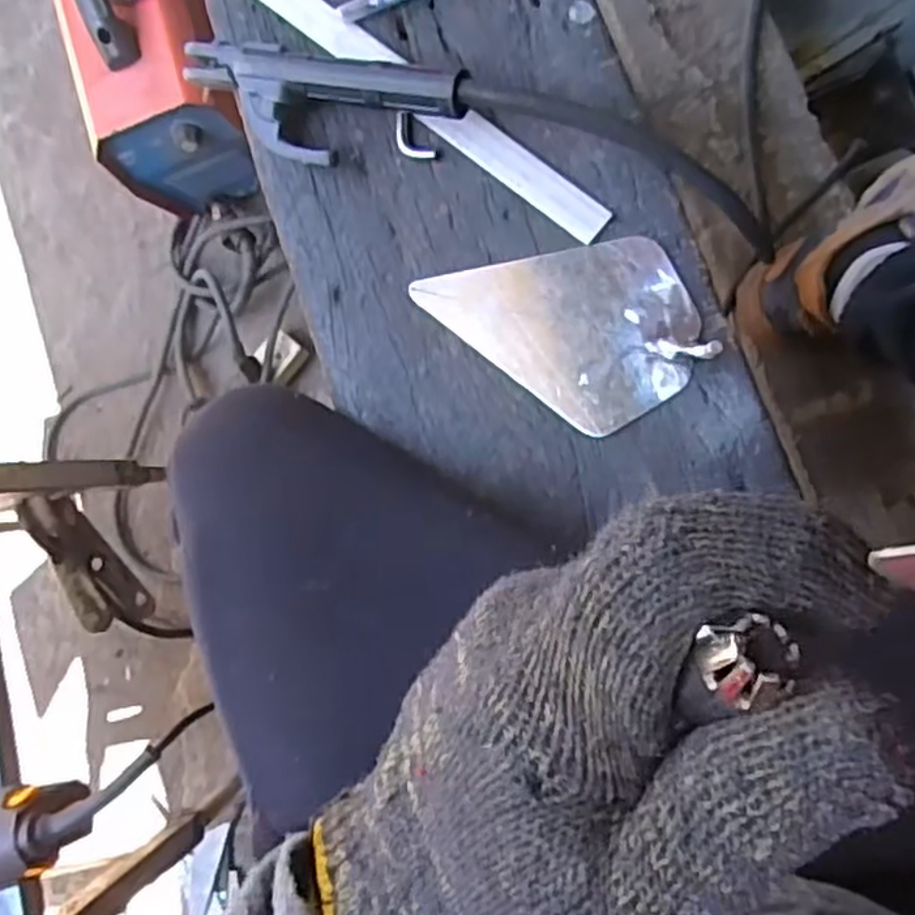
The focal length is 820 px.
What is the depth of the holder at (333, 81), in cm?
53.1
